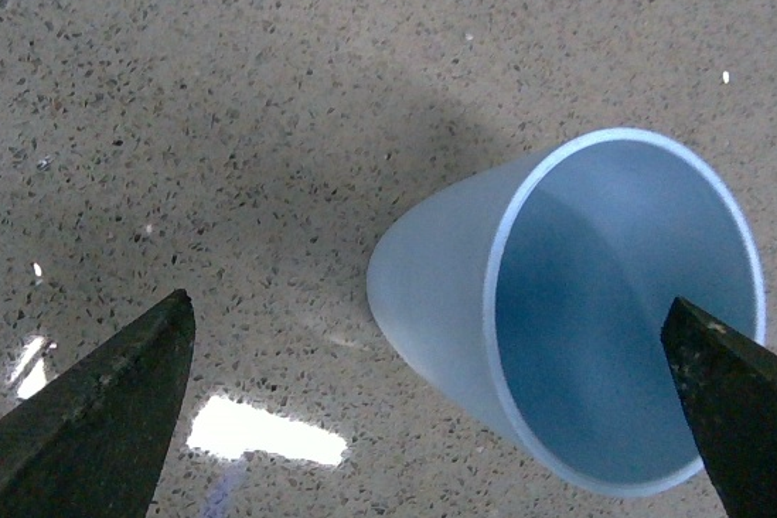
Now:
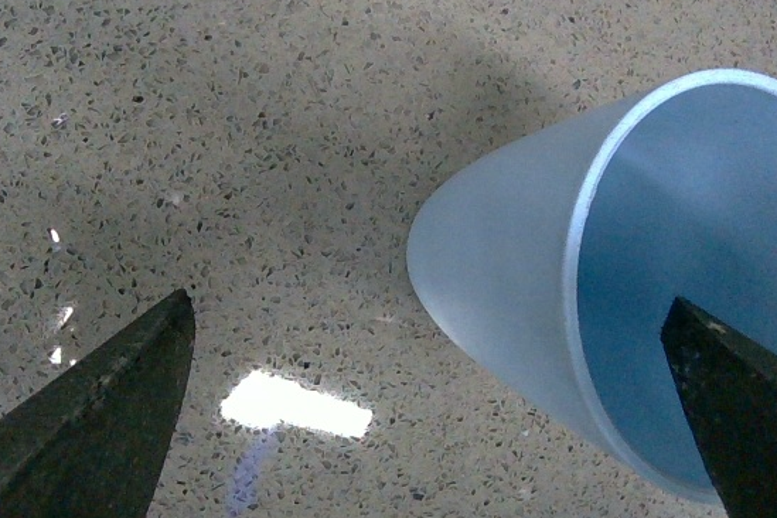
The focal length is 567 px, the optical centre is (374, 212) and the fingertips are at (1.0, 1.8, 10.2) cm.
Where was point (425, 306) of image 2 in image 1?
[383, 331]
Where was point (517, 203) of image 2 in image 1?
[452, 242]
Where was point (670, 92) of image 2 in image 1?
[575, 147]
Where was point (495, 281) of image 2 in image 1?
[435, 310]
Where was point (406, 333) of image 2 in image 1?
[367, 356]
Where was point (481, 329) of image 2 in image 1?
[428, 351]
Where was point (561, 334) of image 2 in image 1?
[483, 356]
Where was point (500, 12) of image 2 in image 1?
[451, 61]
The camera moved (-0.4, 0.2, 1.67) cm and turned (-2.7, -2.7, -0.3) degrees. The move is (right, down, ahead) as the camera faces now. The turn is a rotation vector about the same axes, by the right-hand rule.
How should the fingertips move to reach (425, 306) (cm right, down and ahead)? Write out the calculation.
Match in image 1: (383, 331)
Lens distortion: small
Corrected for the turn = (383, 331) rotated by (2.7, 2.7, 0.3) degrees = (409, 304)
Shift in x = 409 - 425 = -16 px
Pixels from centre = 409 - 374 = 35 px
Depth = (focal length * move right - pixels from centre * move ahead) / shift = (567 * (-0.4) - 35 * 1.67) / (-16) = (-226.8 - 58.45) / (-16) = -285.25 / (-16) = 17.8 cm
Right of the camera = (x - centre x) * depth / focal length = (425 - 374) * 17.8 / 567 = 1.6 cm
Down from the camera = (y - centre y) * depth / focal length = (306 - 212) * 17.8 / 567 = 3.0 cm
Offset = (right, down, depth) - fingertips = (1.6, 3.0, 17.8) - (1.0, 1.8, 10.2) = (0.6, 1.2, 7.6) cm
If I closed now, would that point be between the fingertips? no
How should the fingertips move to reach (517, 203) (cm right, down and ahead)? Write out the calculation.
Match in image 1: (452, 242)
Lens distortion: small
Corrected for the turn = (452, 242) rotated by (2.7, 2.7, 0.3) degrees = (479, 216)
Shift in x = 479 - 517 = -38 px
Pixels from centre = 479 - 374 = 105 px
Depth = (focal length * move right - pixels from centre * move ahead) / shift = (567 * (-0.4) - 105 * 1.67) / (-38) = (-226.8 - 175.35) / (-38) = -402.15 / (-38) = 10.6 cm
Right of the camera = (x - centre x) * depth / focal length = (517 - 374) * 10.6 / 567 = 2.7 cm
Down from the camera = (y - centre y) * depth / focal length = (203 - 212) * 10.6 / 567 = -0.2 cm
Offset = (right, down, depth) - fingertips = (2.7, -0.2, 10.6) - (1.0, 1.8, 10.2) = (1.7, -2.0, 0.4) cm
If I closed now, would that point be between the fingertips? maybe
